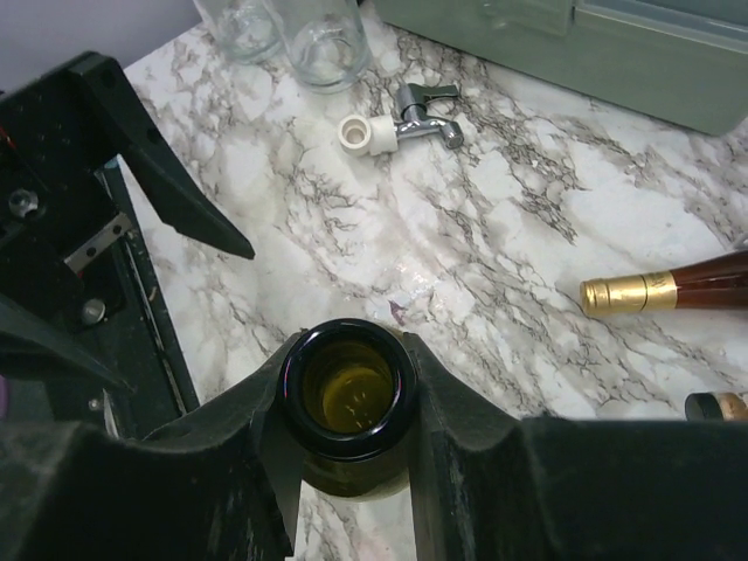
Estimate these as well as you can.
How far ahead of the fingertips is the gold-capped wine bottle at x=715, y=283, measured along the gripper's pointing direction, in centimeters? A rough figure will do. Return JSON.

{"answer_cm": 13}

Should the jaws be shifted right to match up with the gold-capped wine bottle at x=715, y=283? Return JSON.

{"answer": true}

